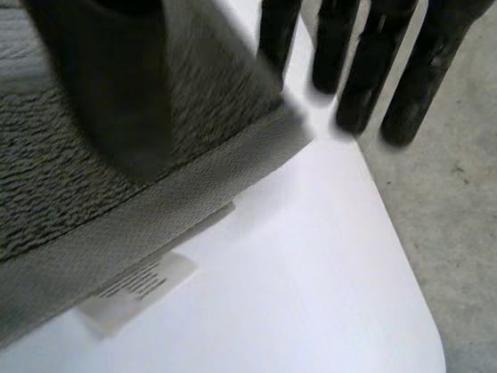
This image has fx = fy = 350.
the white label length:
2 inches
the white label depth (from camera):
6 inches
